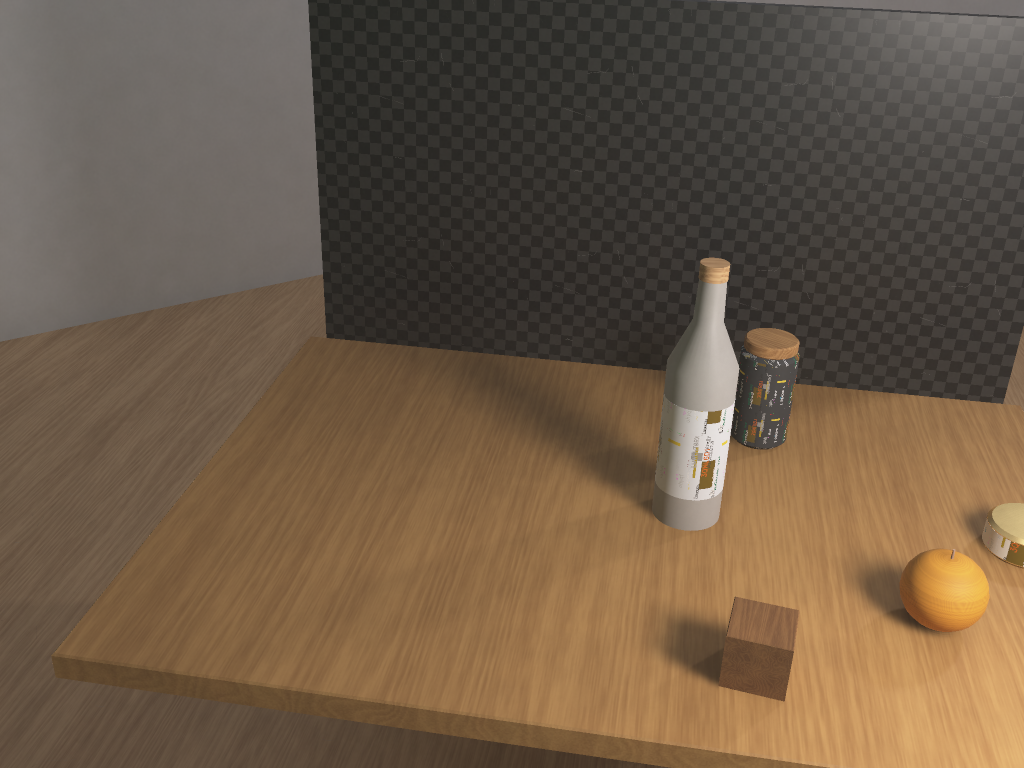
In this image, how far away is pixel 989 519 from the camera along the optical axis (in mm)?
1182

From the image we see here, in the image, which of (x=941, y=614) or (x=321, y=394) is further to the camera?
(x=321, y=394)

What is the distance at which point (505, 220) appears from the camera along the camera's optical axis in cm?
160.9

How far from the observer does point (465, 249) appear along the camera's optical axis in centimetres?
164.0

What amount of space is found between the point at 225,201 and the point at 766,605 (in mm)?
2583

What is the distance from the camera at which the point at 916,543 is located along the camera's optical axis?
119.4 cm

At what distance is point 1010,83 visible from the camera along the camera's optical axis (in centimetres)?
141.1

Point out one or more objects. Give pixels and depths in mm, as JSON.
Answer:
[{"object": "cube", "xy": [759, 648], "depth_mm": 952}, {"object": "bottle", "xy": [697, 411], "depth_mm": 1136}]

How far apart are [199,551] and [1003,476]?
94.9 centimetres

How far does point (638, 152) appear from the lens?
5.023 feet

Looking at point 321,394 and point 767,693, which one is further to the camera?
point 321,394

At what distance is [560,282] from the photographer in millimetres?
1638

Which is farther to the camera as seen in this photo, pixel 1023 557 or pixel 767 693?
pixel 1023 557

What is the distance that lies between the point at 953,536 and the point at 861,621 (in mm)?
210

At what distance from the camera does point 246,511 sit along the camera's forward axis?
3.980ft

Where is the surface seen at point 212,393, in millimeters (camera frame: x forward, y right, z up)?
(2759, -761, -24)

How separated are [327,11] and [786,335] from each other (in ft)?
2.54

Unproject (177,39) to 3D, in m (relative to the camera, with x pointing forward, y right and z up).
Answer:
(2.958, -0.911, 0.938)
